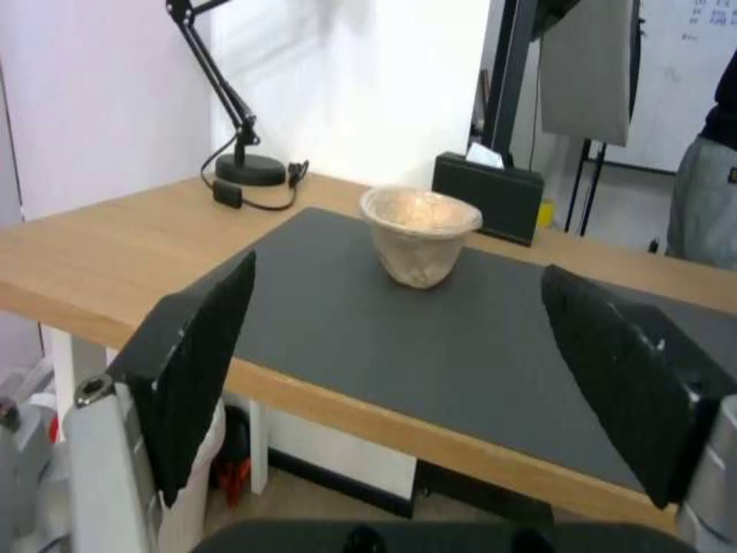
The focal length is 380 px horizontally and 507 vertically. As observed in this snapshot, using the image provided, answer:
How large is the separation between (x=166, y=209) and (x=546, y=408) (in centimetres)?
54.7

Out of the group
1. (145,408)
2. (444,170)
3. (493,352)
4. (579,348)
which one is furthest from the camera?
(444,170)

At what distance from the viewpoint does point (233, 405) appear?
46.98 inches

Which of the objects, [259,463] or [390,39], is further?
[259,463]

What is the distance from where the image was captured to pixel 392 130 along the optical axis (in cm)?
88.6

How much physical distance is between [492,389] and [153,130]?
0.933 meters

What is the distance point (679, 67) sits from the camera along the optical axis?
221.5 cm

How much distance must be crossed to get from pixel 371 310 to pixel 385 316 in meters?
0.017

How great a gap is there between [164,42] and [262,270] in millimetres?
696

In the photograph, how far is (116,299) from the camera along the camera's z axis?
0.354 meters

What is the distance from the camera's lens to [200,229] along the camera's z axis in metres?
0.523

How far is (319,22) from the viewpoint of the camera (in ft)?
2.866

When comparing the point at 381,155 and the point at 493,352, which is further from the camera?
the point at 381,155

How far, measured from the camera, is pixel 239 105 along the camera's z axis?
2.510 feet

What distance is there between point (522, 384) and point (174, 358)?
0.321m

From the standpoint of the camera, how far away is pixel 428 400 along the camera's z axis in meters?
0.304

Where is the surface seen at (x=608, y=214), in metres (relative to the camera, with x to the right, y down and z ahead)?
(1.691, -0.331, 2.601)

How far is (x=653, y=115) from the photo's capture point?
2.312 metres

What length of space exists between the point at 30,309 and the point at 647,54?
296.0 cm

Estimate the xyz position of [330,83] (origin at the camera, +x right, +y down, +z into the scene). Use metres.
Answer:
(-0.090, -0.351, 0.898)

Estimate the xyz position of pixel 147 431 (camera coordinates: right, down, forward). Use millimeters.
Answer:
(-46, 24, 77)

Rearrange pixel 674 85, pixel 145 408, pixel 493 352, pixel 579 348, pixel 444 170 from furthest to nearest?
1. pixel 674 85
2. pixel 444 170
3. pixel 493 352
4. pixel 579 348
5. pixel 145 408
